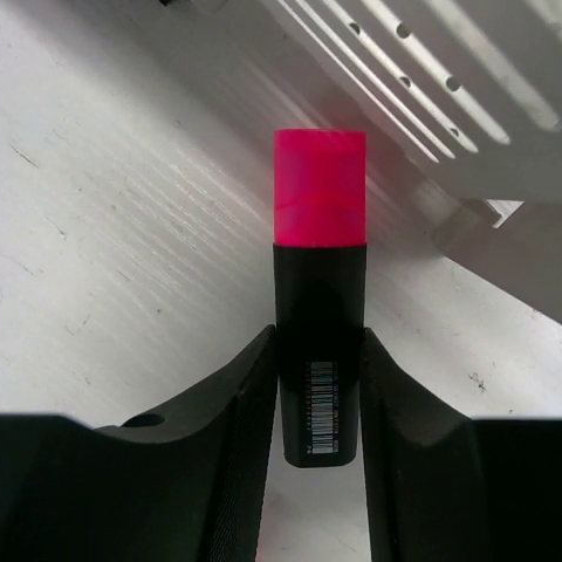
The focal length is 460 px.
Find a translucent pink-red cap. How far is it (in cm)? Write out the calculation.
Location: (319, 163)
Edge pixels: (320, 130), (320, 246)
Apparent size = 246 - 130 = 116 px
Real size: about 3.0 cm
Depth = focal length * real size / apparent size = 460 * 3.0 / 116 = 11.9 cm
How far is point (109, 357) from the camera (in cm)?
15.0
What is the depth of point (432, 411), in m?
0.085
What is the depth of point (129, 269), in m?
0.144
